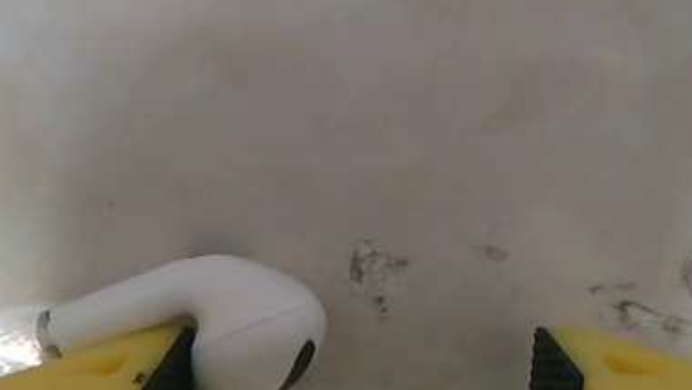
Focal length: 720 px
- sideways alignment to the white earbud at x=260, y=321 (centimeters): left: 1.3
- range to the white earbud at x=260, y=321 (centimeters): 8.6
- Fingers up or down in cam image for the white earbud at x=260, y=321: up
